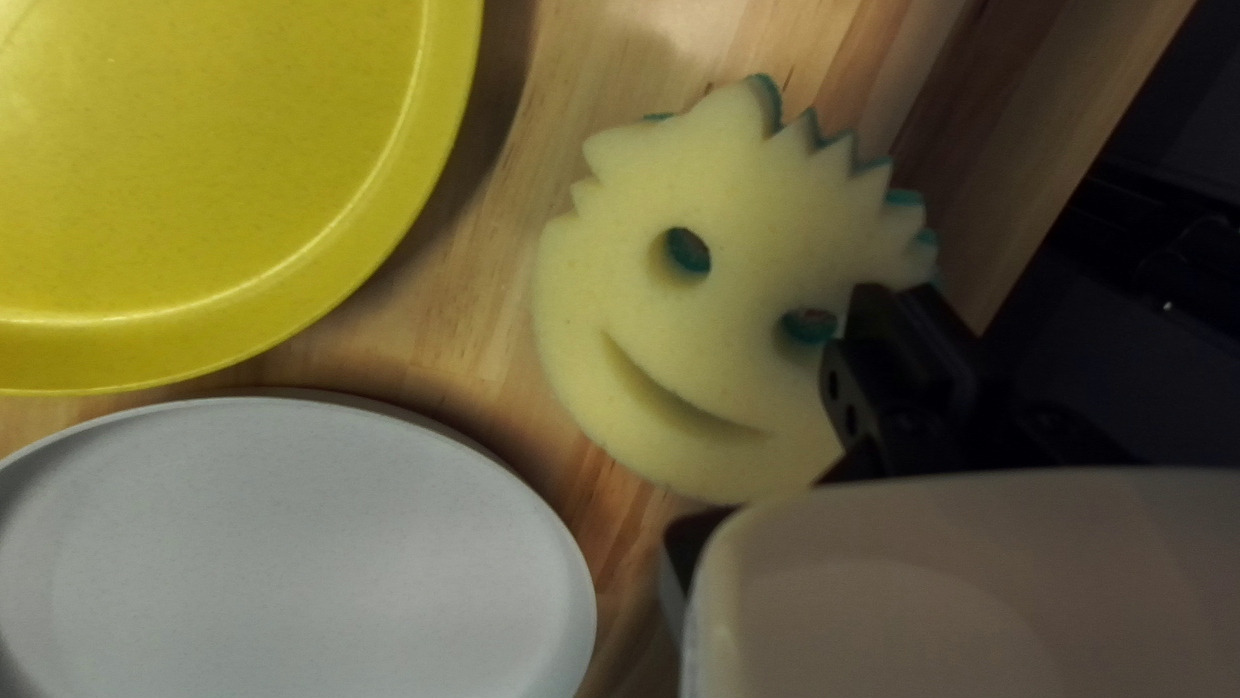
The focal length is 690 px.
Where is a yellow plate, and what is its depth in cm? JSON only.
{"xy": [230, 126], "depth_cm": 19.9}
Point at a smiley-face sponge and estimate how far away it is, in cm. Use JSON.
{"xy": [730, 229], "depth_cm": 14.7}
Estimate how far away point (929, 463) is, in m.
0.101
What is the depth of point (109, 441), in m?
0.237
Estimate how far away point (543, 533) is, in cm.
29.5
